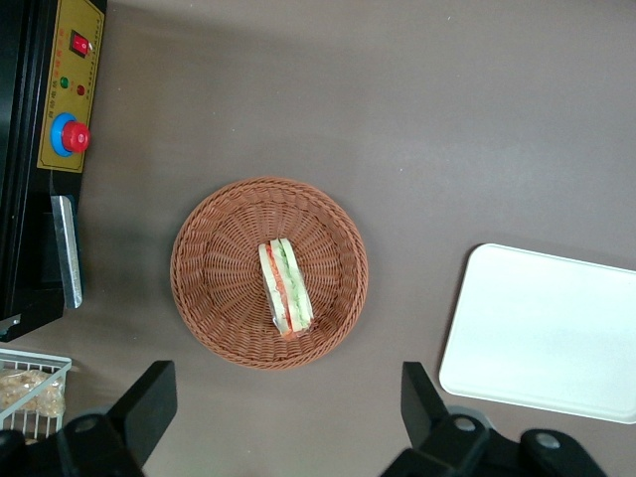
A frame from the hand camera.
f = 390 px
How much more must the gripper move forward for its fingers to be level with the sandwich at (285, 288)?
Answer:
365 millimeters.
Should you shift left or right to be lined up with the sandwich at (285, 288)?
Answer:
Left.
